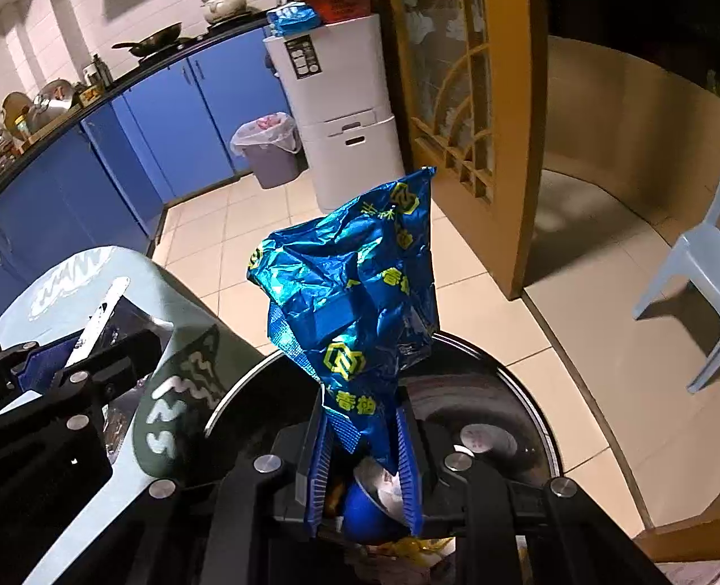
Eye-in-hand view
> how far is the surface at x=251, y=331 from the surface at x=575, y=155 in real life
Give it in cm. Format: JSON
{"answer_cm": 141.0}
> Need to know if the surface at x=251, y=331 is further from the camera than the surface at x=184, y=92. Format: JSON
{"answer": false}
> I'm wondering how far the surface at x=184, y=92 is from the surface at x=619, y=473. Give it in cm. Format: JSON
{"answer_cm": 207.7}
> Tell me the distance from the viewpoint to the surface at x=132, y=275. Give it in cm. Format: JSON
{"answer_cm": 28.3}
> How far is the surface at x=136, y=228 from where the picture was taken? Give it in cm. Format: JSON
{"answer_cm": 134.7}
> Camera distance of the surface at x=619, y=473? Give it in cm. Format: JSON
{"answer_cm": 51.4}
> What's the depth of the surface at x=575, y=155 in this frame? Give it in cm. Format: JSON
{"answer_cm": 116.7}
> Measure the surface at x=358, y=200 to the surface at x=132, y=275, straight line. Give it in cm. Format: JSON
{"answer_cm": 28.0}
